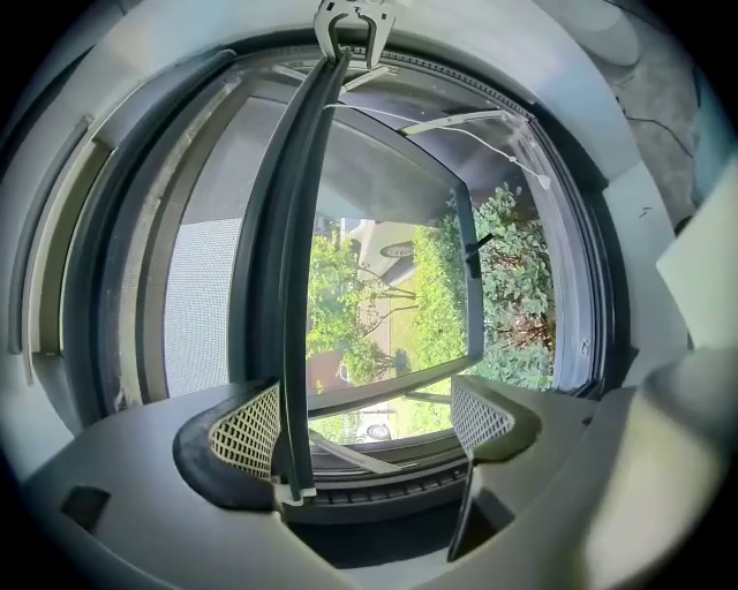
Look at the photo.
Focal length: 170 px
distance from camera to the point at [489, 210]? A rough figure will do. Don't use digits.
Fifty-eight centimetres.

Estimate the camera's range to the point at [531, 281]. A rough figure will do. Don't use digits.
Forty-four centimetres.

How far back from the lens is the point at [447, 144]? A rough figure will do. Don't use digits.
Forty-four centimetres.

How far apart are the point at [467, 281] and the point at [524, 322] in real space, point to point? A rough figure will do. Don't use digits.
Twenty-three centimetres.

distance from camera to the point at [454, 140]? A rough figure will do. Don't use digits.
Forty-two centimetres.

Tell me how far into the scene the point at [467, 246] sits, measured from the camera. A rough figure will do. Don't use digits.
Fifty-five centimetres.

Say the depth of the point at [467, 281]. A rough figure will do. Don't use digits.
Fifty-four centimetres.

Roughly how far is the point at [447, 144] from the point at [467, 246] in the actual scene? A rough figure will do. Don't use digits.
Thirty-five centimetres.

